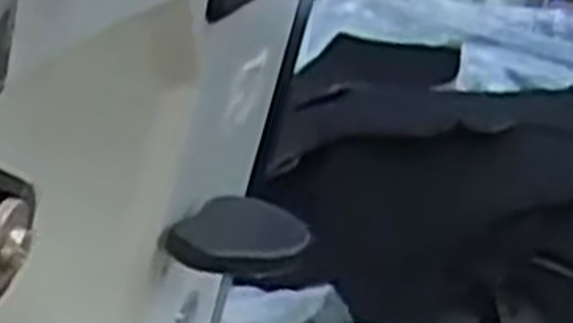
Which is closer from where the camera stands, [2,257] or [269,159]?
[2,257]

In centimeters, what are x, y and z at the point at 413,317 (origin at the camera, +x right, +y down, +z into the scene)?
(7.7, 9.6, 73.8)

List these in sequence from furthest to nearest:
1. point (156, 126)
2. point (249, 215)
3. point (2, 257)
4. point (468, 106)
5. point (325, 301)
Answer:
1. point (468, 106)
2. point (325, 301)
3. point (249, 215)
4. point (156, 126)
5. point (2, 257)

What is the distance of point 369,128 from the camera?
76.0 cm

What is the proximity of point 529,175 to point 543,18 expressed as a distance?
329 millimetres

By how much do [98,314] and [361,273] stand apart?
32.7 cm

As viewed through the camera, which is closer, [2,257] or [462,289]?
[2,257]

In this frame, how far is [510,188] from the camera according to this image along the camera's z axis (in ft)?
2.436

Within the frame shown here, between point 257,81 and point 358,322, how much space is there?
0.284 meters

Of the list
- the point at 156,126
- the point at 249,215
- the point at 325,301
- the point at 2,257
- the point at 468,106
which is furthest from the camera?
the point at 468,106

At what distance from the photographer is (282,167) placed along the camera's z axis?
29.08 inches

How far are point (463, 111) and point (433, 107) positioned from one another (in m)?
0.019

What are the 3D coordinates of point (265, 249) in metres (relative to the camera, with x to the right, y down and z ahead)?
(-0.008, 0.030, 0.408)

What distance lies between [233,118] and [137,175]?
2.89 inches

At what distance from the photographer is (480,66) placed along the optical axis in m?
0.928

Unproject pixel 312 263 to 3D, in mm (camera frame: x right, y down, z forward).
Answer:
(15, 62, 718)

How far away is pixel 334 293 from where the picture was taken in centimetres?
71.6

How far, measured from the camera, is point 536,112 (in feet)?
2.687

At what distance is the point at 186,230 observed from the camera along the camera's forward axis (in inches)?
16.06

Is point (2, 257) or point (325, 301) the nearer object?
point (2, 257)

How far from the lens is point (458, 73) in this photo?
0.928m

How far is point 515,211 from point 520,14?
356 mm

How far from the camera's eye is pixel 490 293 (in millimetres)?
737
